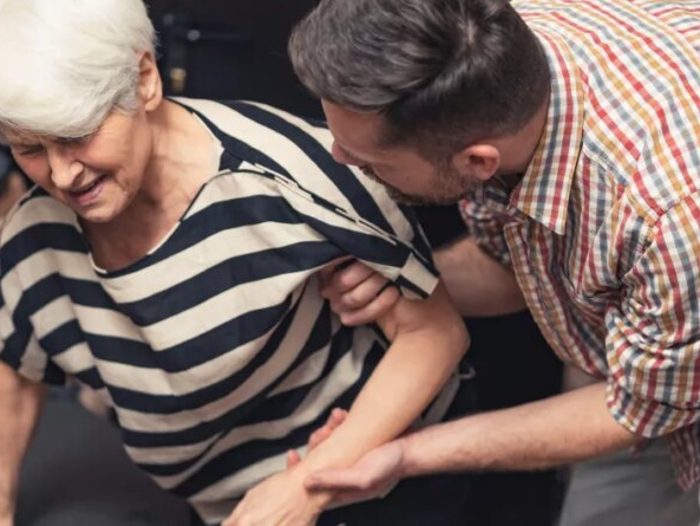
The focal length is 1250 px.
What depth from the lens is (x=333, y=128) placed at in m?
1.47

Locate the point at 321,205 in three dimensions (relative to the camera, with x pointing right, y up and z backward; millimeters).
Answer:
(-36, 73, -1589)

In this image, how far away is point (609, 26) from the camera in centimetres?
152

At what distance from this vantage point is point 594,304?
63.2 inches

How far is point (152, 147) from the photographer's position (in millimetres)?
1605

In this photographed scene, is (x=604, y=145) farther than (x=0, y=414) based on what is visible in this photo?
No

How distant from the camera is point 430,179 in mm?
1497

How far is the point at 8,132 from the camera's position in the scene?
1.51 meters

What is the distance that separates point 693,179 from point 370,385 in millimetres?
539

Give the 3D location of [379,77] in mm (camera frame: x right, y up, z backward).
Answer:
(32, 203, -1372)

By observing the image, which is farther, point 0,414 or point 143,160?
point 0,414

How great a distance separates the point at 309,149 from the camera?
5.36 feet

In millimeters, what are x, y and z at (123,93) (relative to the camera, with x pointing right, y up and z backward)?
(-274, 204, -1513)

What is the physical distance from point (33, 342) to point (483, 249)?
68 cm

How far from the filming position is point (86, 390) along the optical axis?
2480 mm

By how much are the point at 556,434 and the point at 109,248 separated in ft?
2.16

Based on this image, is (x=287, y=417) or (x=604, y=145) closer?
(x=604, y=145)

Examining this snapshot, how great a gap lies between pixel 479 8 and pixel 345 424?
23.5 inches

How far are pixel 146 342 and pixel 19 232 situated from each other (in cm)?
24

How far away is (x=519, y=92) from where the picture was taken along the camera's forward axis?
1411mm

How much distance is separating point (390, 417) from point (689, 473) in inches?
18.3
